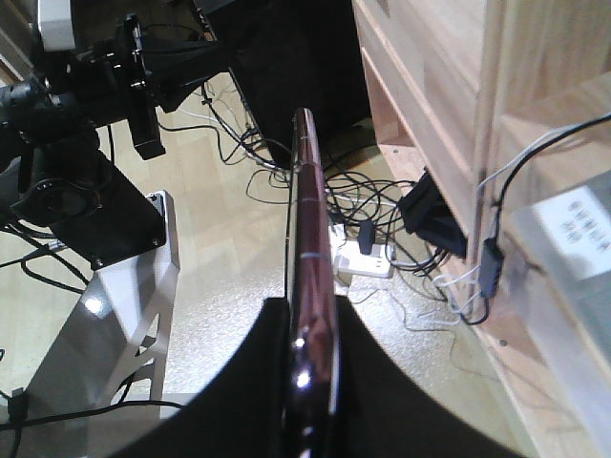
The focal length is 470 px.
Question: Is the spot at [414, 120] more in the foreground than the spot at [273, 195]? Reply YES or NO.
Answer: YES

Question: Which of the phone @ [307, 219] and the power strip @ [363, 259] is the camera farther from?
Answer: power strip

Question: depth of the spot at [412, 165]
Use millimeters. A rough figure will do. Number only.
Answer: 1328

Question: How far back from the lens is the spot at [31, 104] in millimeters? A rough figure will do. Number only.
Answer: 370

